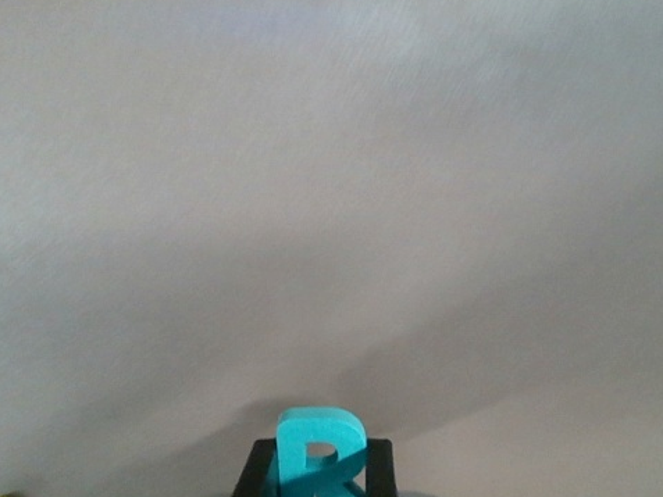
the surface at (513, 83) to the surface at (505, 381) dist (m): 0.102
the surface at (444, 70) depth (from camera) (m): 0.170
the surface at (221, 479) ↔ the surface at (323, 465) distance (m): 0.059
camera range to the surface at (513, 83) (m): 0.172
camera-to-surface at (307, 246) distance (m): 0.176
